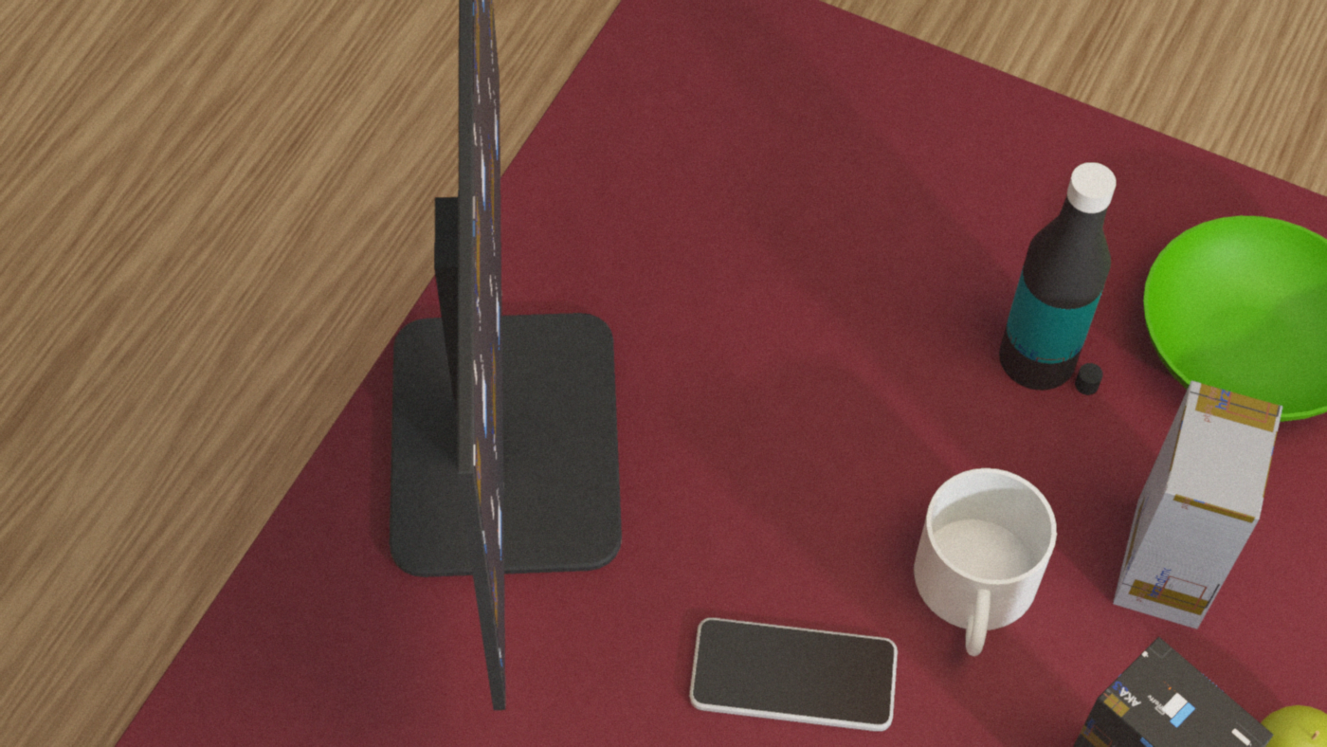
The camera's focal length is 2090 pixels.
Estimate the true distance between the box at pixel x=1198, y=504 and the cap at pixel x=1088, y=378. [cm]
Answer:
24 cm.
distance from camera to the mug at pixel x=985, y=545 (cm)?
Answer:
153 cm.
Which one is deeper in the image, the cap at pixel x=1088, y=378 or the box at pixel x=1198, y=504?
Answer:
The cap.
